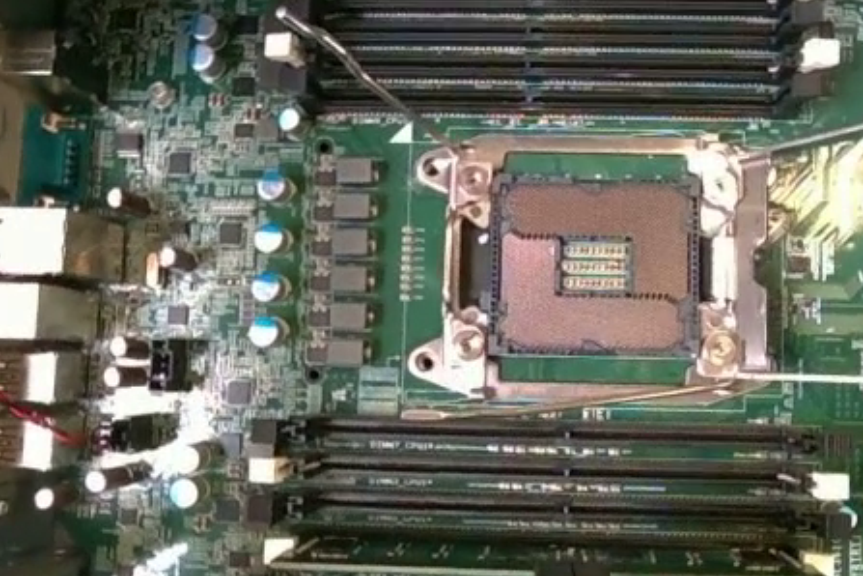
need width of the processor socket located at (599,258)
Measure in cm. 5.7 cm
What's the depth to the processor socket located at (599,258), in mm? 218 mm
